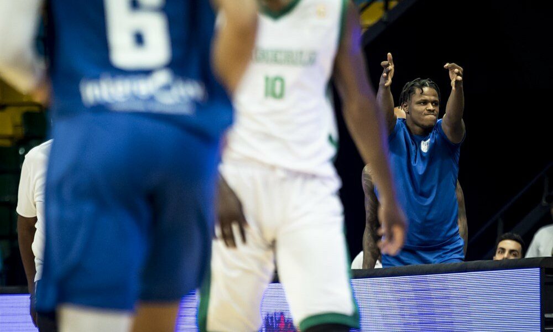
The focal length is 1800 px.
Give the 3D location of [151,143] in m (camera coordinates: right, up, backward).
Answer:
(-0.24, 0.04, -3.45)

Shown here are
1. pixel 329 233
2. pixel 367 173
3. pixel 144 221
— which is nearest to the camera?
pixel 144 221

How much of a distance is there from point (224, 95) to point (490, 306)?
5.28 metres

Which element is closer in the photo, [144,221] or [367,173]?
[144,221]

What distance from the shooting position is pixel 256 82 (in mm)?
6531

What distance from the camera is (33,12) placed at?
354 centimetres

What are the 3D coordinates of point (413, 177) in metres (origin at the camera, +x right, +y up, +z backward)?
(0.84, -0.07, -10.98)

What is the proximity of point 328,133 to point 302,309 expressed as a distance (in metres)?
0.79

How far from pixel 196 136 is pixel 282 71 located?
9.44 feet

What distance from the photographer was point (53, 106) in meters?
3.62

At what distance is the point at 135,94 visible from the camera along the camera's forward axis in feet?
11.5

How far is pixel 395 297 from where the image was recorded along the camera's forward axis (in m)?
9.41

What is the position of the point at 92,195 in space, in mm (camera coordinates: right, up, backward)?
(-348, -56, -3398)

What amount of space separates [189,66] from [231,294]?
300 cm

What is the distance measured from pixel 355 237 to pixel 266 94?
1241 centimetres

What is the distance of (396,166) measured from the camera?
10992 mm

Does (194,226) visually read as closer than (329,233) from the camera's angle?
Yes

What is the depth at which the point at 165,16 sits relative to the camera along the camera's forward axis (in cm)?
359

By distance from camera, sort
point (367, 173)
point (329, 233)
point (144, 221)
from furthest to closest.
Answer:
1. point (367, 173)
2. point (329, 233)
3. point (144, 221)

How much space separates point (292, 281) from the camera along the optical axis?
625 cm

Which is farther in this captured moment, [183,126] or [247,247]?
[247,247]

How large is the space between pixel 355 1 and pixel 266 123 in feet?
50.7

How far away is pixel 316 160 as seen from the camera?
643 cm
